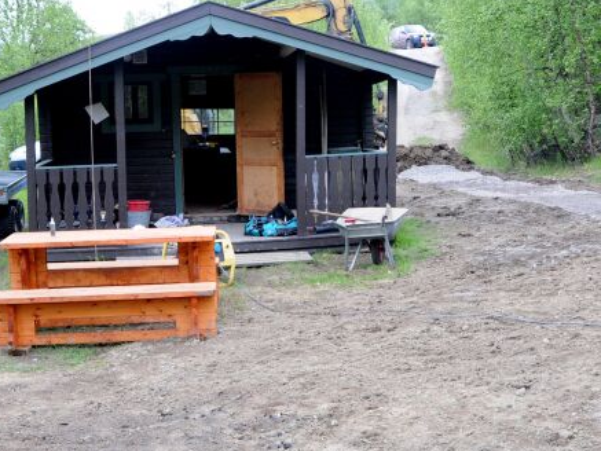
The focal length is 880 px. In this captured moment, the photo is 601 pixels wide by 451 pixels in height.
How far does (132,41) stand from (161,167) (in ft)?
9.62

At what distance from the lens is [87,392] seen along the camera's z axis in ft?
21.6

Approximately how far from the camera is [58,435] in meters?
5.70

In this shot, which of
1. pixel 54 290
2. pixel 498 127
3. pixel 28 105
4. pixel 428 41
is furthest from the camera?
pixel 428 41

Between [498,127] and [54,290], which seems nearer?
[54,290]

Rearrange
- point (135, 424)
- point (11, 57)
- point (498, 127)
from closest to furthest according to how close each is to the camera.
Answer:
1. point (135, 424)
2. point (11, 57)
3. point (498, 127)

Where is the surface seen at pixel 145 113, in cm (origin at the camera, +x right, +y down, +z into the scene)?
(-233, -169, 1347)

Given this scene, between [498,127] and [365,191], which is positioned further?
[498,127]

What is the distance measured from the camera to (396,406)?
18.4 feet

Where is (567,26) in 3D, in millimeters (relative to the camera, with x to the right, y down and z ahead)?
(6422, -4777, 20871)

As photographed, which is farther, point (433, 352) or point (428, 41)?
point (428, 41)

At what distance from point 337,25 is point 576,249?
6854mm

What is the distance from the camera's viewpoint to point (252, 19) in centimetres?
1094

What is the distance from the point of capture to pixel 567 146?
22211 millimetres

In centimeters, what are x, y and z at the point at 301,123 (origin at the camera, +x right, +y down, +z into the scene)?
(3, -132, 1141)

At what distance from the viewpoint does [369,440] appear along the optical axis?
16.7 ft

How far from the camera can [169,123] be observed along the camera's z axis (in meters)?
13.5

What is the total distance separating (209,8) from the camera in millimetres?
10887

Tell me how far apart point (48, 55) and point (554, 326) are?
838 inches

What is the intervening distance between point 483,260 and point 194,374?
4.60m

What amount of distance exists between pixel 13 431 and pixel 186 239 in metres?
2.56

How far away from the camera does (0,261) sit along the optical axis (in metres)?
12.9

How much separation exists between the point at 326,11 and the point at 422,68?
381 cm
